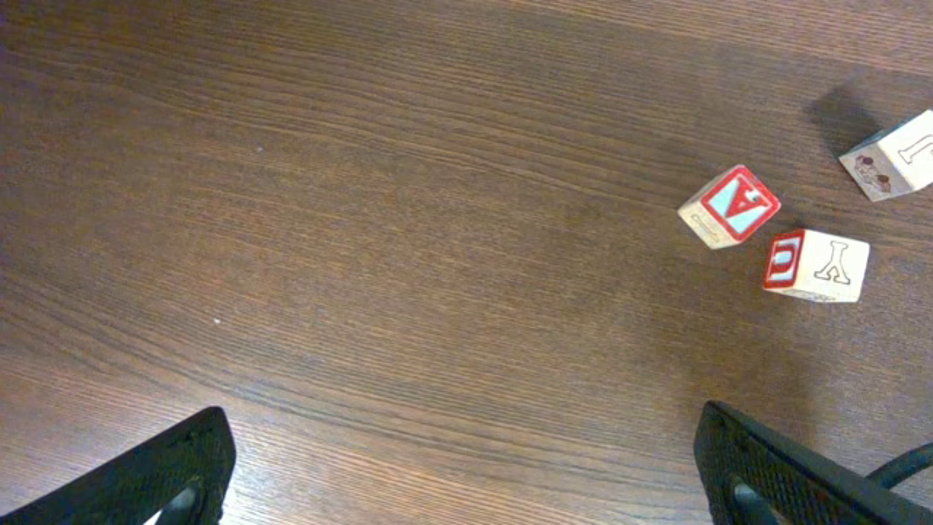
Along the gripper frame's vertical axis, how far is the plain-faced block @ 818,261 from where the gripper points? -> 0.03 meters down
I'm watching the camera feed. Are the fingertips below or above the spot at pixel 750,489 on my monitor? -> above
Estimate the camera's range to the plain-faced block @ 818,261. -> about 0.23 meters
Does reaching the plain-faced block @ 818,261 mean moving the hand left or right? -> right
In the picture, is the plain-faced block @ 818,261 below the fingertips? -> no
